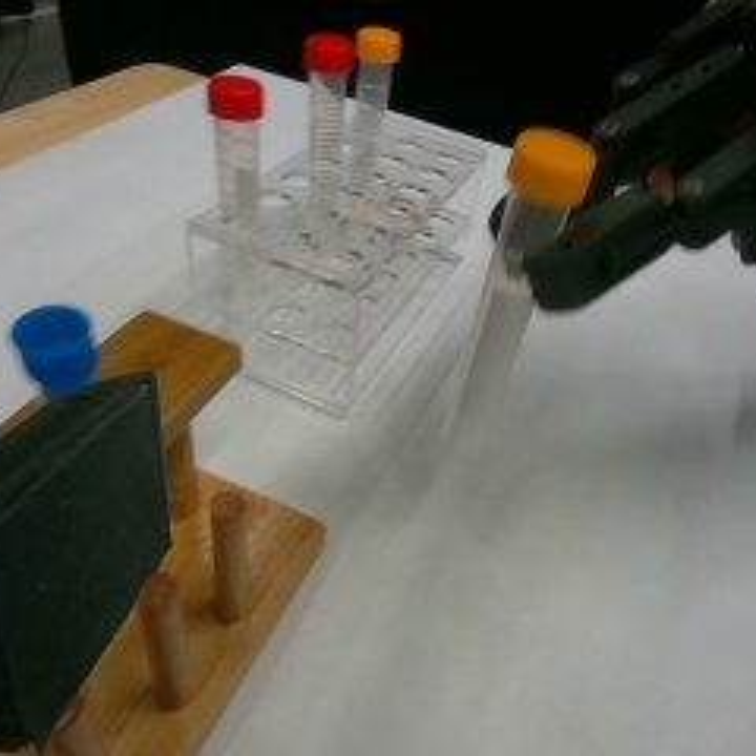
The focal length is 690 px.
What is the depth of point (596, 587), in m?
0.261
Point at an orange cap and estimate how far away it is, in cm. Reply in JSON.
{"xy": [552, 162], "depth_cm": 16.7}
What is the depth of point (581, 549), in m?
0.273
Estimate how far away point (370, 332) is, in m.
0.341
